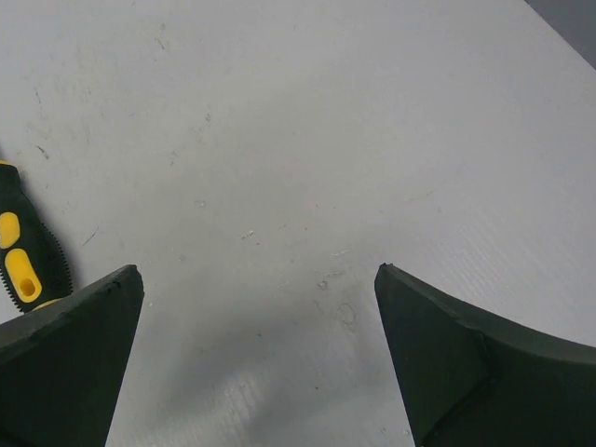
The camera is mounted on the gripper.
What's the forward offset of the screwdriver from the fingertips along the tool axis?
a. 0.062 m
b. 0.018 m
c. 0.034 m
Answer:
c
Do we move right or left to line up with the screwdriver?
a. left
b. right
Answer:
a
